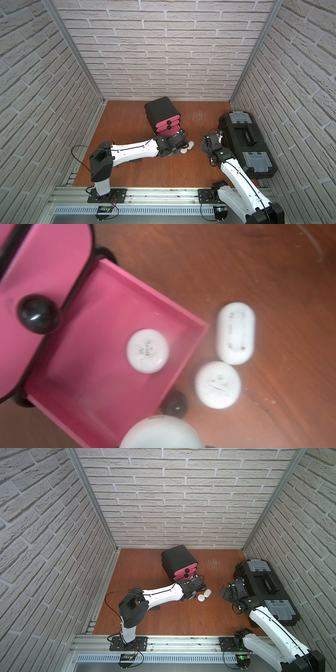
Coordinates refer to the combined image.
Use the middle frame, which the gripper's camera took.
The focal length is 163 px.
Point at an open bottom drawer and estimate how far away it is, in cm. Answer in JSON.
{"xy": [95, 388], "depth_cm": 21.8}
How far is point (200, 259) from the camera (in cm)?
22.6
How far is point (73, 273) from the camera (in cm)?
17.0
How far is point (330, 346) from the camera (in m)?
0.185
